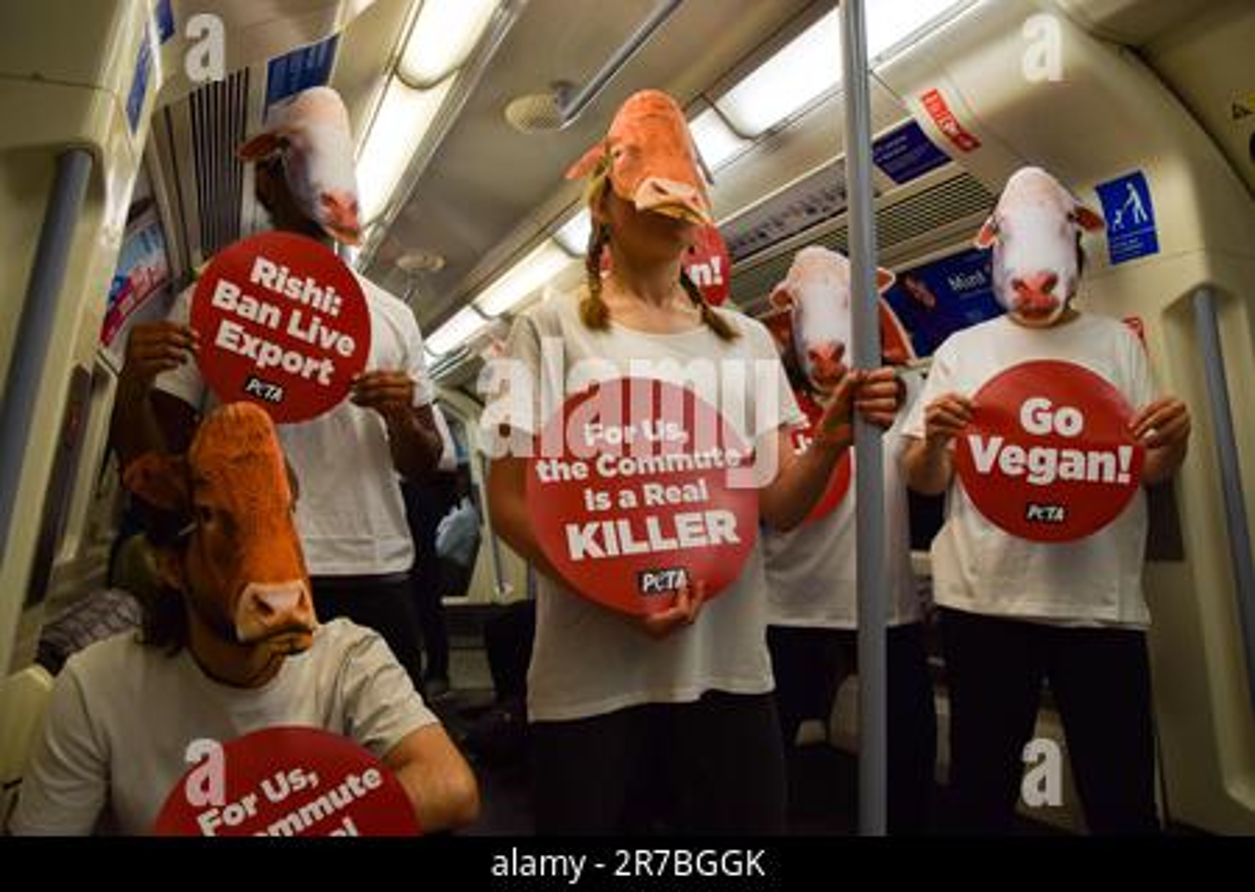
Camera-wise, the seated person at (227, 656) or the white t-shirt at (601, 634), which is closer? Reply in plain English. Going with the seated person.
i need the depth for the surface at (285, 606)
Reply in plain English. 1.3 metres.
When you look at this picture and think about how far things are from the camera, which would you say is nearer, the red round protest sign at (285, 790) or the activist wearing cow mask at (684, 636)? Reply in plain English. That's the red round protest sign.
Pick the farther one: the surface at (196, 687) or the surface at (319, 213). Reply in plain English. The surface at (319, 213) is more distant.
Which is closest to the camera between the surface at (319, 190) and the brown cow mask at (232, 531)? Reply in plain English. The brown cow mask at (232, 531) is in front.
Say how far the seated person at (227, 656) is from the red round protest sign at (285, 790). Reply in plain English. Just about 0.2 metres.
